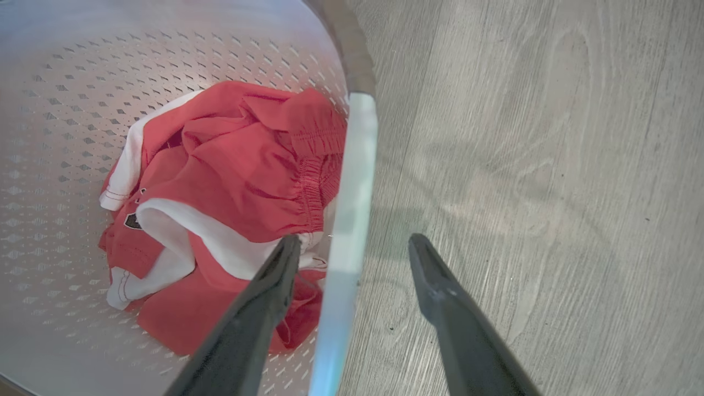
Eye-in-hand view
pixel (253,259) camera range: 17.4 centimeters
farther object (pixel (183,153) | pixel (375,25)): pixel (375,25)
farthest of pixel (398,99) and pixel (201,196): pixel (398,99)
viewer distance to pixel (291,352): 19.6 centimeters
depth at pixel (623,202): 20.7 centimeters
